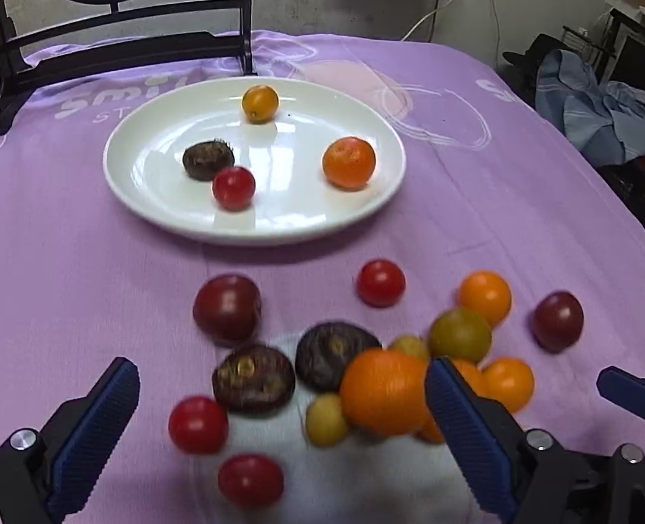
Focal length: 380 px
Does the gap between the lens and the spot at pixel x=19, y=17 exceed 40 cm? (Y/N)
Y
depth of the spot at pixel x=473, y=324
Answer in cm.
20.4 cm
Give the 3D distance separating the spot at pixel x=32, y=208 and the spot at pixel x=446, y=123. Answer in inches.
17.7 in
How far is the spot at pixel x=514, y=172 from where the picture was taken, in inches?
14.6 in
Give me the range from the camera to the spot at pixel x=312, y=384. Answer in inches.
7.4 in
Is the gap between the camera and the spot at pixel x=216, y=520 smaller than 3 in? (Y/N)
N
